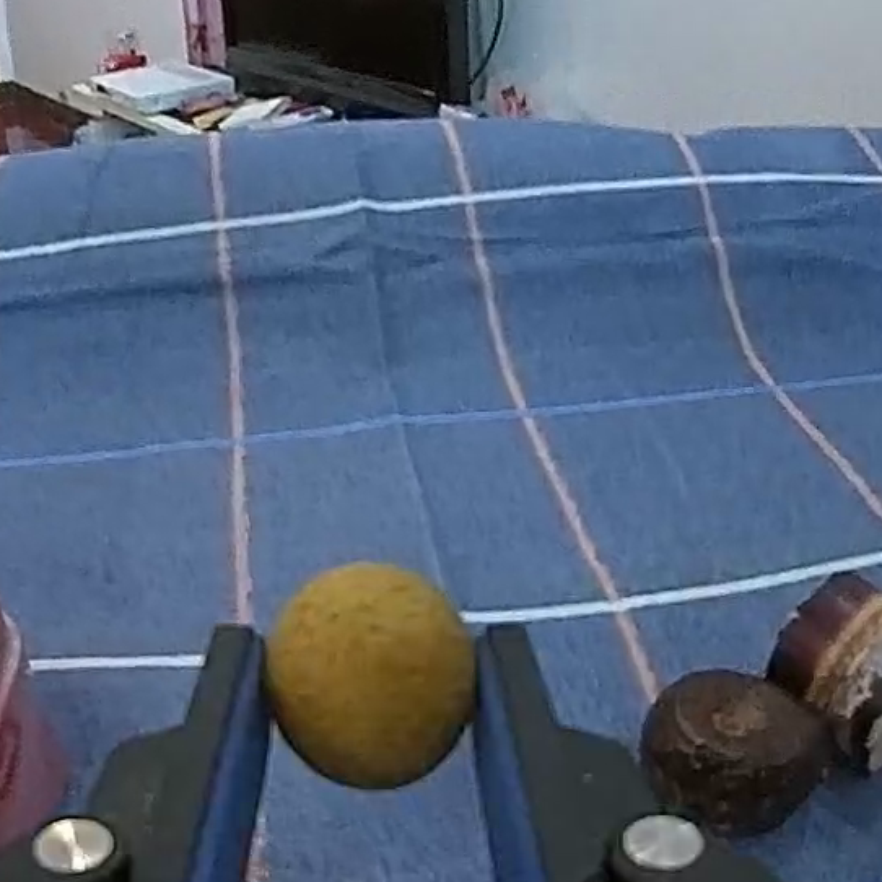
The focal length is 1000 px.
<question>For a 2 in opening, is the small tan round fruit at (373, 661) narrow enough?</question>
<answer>Yep.</answer>
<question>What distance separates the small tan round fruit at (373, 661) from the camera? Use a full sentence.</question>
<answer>The scene depth at the small tan round fruit at (373, 661) is 4.3 in.</answer>
